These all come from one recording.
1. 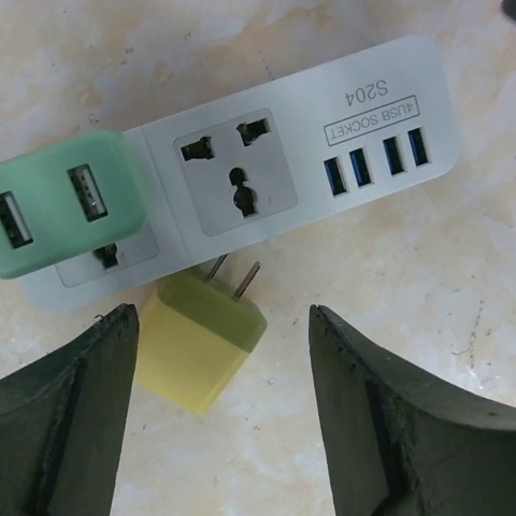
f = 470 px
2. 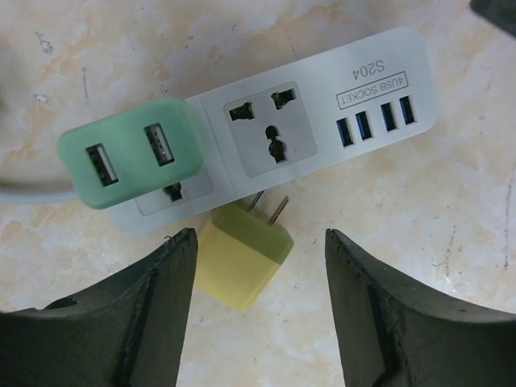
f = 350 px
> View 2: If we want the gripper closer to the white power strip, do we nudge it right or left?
right
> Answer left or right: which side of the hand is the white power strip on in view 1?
right
